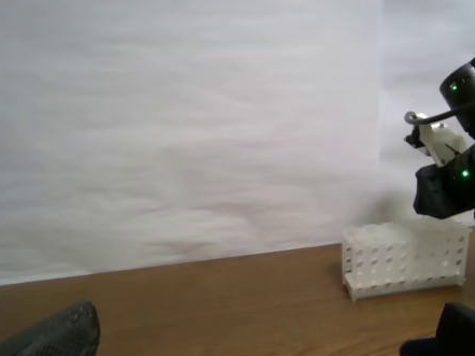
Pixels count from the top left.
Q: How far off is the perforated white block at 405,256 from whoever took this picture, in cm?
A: Roughly 50.8 cm
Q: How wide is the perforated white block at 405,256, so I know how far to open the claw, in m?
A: Roughly 0.101 m
